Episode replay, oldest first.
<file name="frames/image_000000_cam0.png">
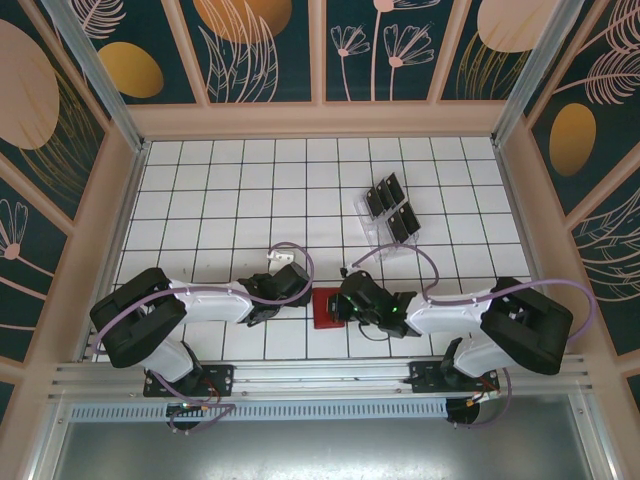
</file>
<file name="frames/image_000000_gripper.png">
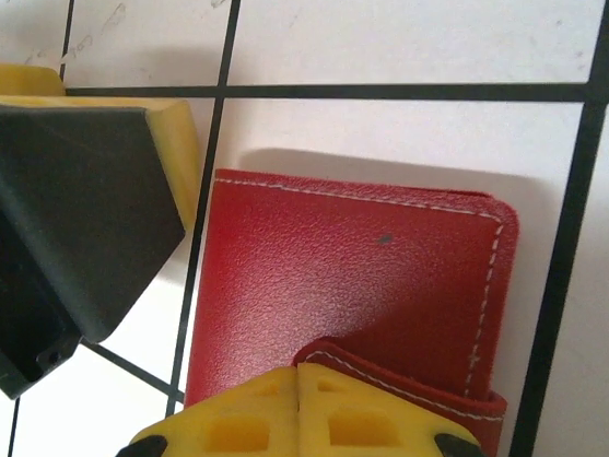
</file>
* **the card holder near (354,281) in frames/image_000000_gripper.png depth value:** 3.8 in.
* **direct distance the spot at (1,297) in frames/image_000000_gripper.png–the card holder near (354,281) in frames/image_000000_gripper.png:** 3.0 in.
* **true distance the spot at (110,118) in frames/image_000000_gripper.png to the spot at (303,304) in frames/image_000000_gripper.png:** 2.4 in.
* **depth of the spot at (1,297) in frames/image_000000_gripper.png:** 3.5 in.
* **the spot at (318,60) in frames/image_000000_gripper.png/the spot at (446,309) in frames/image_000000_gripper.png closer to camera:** The spot at (446,309) in frames/image_000000_gripper.png.
